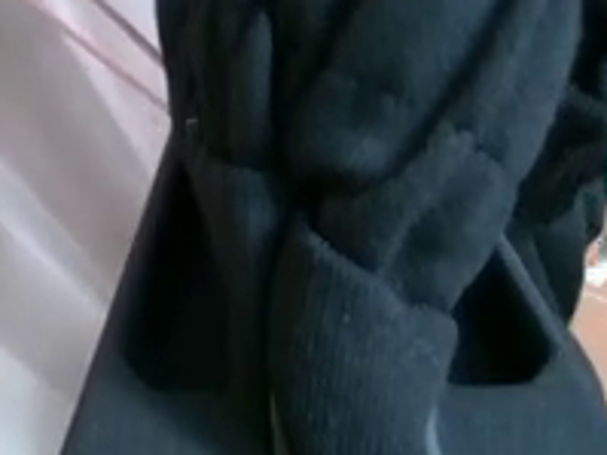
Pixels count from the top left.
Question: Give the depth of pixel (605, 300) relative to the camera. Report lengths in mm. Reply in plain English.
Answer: The z-distance from the camera to pixel (605, 300) is 1466 millimetres.

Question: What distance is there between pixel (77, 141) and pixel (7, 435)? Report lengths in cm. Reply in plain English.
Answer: Between pixel (77, 141) and pixel (7, 435), the distance is 36.9 centimetres.

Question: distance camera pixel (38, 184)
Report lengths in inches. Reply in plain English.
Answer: From the viewpoint of this photo, pixel (38, 184) is 47.0 inches away.

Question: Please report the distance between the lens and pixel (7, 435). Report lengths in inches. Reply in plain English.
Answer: Pixel (7, 435) is at a depth of 48.3 inches.

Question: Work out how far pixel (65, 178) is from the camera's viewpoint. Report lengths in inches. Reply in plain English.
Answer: Pixel (65, 178) has a depth from the camera of 48.1 inches.

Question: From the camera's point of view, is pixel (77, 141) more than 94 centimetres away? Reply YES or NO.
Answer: YES

